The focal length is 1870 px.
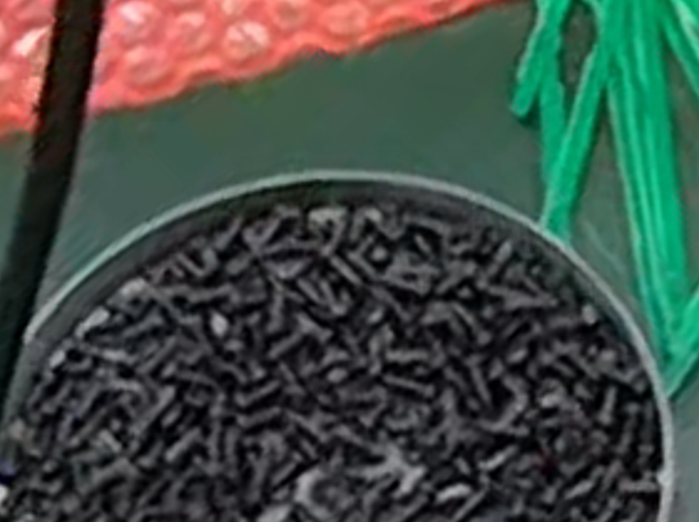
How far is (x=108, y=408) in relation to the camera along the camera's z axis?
0.318 meters

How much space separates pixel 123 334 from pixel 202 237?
0.024 meters

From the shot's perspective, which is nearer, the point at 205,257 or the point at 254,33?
the point at 205,257

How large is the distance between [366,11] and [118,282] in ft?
0.276

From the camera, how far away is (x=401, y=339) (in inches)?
12.61

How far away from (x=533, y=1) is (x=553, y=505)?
0.393ft

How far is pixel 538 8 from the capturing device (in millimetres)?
376

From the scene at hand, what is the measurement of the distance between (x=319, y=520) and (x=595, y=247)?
0.079 meters

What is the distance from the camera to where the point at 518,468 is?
30.4 centimetres

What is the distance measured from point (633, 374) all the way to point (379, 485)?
0.046 m

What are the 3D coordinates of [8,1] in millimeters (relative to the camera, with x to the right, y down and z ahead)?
(-70, -54, 395)

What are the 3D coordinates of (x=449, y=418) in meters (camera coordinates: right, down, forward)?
(0.017, 0.026, 0.311)

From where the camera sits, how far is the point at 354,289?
1.064 ft

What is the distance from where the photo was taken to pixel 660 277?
1.110 feet

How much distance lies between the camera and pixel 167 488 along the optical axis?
0.307 m

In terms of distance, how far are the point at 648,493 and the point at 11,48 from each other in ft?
0.547

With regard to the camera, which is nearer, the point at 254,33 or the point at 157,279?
the point at 157,279

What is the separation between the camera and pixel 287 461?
312mm

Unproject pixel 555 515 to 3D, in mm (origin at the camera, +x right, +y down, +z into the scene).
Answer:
(33, 41, 300)

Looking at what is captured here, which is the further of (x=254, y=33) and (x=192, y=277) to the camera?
(x=254, y=33)

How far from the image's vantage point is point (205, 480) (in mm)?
308
